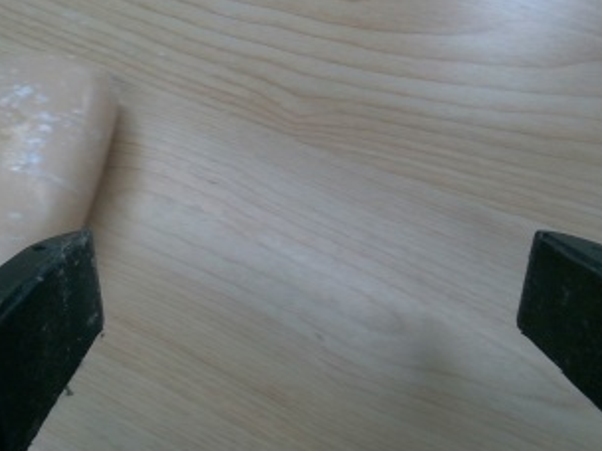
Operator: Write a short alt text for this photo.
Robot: Two dark gripper fingers over a pale wood-grain surface, with a shiny tan object at the left edge.
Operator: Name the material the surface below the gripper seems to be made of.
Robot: Wood or wood-effect laminate
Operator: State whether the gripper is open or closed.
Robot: Wide open
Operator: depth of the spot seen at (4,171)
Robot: approximately 5 inches
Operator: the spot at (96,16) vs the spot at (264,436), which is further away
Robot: the spot at (96,16)
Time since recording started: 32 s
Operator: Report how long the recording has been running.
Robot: The recording has been running for 32 seconds.
